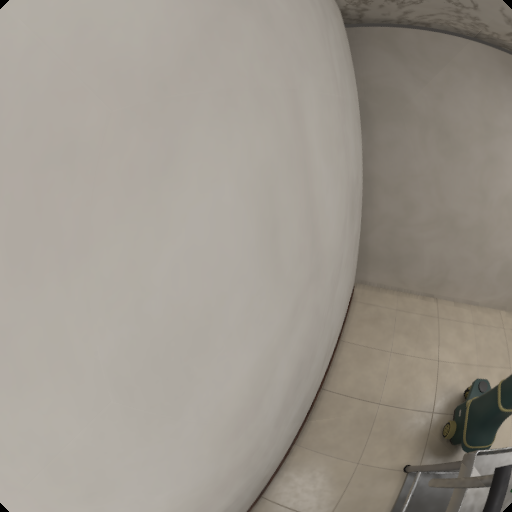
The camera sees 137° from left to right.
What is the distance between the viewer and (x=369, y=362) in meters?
1.499

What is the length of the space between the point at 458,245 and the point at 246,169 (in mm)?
2204

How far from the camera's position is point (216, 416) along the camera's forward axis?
20.4 centimetres

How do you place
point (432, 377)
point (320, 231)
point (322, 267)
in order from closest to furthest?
point (320, 231), point (322, 267), point (432, 377)

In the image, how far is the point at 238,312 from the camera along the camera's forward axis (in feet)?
0.691

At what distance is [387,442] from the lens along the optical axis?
91.3 cm

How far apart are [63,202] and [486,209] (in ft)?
7.446

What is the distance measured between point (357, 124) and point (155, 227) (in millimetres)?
1306

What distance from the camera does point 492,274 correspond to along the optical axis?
1.203 meters

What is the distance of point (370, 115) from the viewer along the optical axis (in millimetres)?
1216

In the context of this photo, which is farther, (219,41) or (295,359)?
(295,359)

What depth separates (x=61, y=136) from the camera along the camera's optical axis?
56 millimetres

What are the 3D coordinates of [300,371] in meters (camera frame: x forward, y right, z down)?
(0.552, 0.129, 0.336)

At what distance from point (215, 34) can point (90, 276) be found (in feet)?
0.655

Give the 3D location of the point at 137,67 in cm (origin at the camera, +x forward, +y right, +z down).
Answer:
(7.4, -6.7, -10.6)

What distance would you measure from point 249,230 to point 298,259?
0.160m

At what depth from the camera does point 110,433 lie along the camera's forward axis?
8.8 cm

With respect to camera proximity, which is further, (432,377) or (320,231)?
(432,377)

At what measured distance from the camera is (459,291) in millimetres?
1540

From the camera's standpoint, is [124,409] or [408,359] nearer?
[124,409]

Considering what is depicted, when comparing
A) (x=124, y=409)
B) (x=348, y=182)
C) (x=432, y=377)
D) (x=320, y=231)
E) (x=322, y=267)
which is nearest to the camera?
(x=124, y=409)

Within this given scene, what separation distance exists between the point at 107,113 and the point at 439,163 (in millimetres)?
1933

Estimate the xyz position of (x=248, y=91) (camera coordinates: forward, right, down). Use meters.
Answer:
(0.160, -0.007, -0.154)
